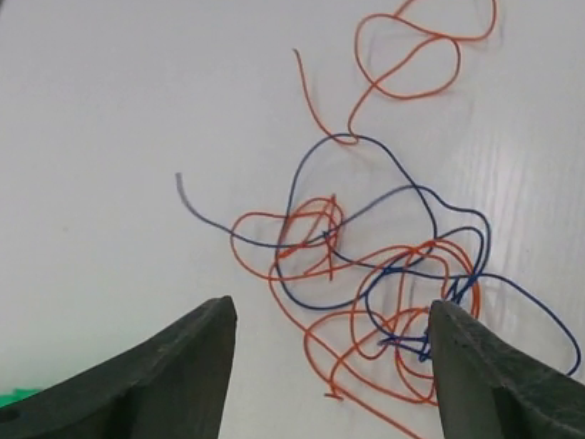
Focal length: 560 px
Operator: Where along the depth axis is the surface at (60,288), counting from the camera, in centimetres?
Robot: 43.8 centimetres
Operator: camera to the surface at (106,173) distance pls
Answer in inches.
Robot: 18.2 inches
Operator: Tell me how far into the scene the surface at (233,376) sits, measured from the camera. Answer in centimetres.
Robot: 35.0 centimetres
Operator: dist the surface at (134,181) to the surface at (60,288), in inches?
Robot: 3.8 inches
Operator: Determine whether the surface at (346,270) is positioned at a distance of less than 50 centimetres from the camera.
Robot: yes
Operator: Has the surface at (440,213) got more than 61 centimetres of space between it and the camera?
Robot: no
